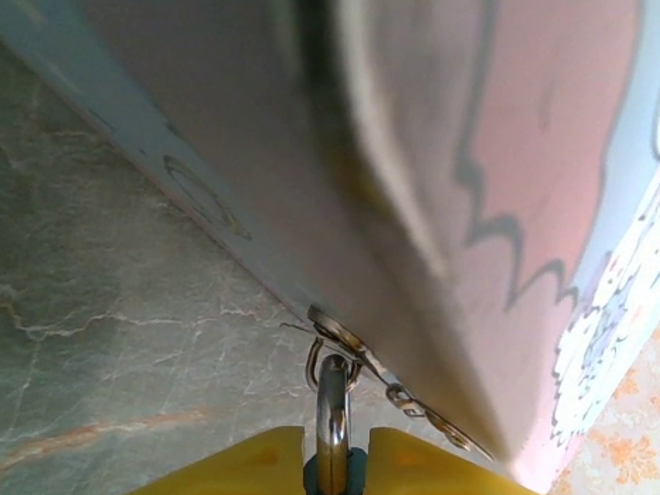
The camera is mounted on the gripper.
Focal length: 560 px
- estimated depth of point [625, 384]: 653 mm
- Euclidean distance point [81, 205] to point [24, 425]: 48 mm
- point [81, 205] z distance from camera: 97 mm
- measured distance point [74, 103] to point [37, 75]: 6 mm
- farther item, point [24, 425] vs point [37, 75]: point [24, 425]
